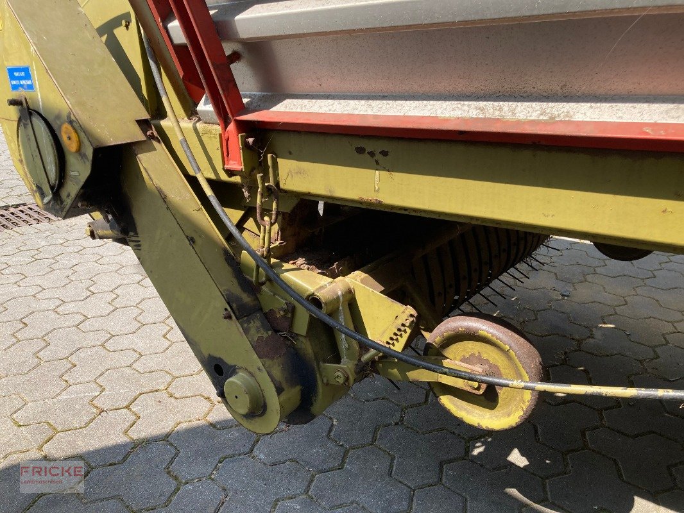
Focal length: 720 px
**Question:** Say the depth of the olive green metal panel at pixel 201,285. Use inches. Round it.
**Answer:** 65 in

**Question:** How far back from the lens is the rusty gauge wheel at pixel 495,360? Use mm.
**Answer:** 1522 mm

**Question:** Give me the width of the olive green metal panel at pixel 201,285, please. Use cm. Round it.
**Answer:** 18 cm

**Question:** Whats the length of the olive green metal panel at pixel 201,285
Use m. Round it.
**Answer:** 0.71 m

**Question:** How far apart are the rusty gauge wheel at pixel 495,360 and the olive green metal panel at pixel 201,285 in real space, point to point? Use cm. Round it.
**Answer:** 67 cm

